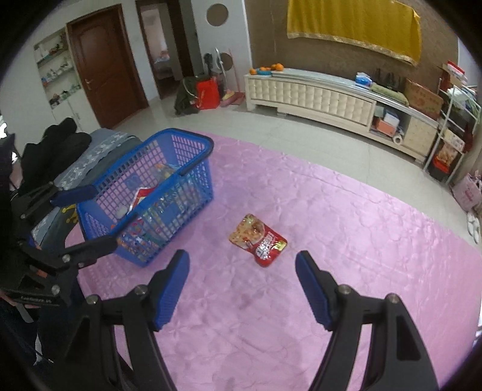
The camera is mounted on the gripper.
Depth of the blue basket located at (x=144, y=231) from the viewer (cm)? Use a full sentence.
The depth of the blue basket located at (x=144, y=231) is 22.6 centimetres.
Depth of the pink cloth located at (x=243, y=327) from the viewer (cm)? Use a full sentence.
The depth of the pink cloth located at (x=243, y=327) is 19.2 centimetres.
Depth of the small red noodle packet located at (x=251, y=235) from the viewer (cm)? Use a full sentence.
The depth of the small red noodle packet located at (x=251, y=235) is 27.0 centimetres.
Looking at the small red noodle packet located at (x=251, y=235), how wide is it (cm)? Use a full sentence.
Edge to edge, the small red noodle packet located at (x=251, y=235) spans 4.8 centimetres.
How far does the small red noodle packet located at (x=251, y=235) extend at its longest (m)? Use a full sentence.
The true length of the small red noodle packet located at (x=251, y=235), not its pixel size, is 0.076 metres.
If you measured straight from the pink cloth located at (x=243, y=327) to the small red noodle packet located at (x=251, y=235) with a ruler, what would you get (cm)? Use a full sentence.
The 3D distance between the pink cloth located at (x=243, y=327) and the small red noodle packet located at (x=251, y=235) comes to 13.4 centimetres.
